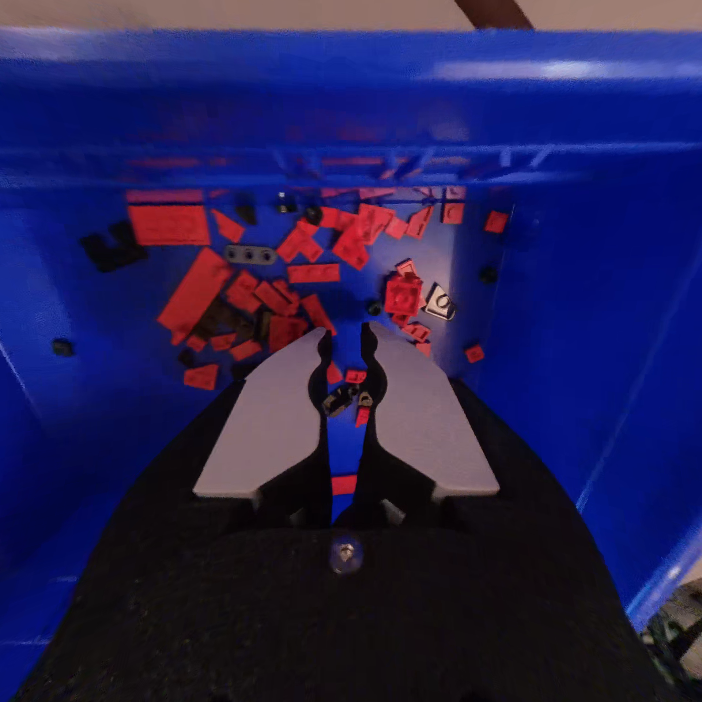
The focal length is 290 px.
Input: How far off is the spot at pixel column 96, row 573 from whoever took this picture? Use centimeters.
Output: 5.1 centimeters
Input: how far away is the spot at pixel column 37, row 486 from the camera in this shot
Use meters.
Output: 0.179 meters
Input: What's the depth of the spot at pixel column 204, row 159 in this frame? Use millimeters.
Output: 64 millimeters
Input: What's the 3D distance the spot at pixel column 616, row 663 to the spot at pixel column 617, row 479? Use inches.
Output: 2.6 inches
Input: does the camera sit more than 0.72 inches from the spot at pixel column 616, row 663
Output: yes
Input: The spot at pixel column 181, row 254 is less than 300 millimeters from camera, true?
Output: yes
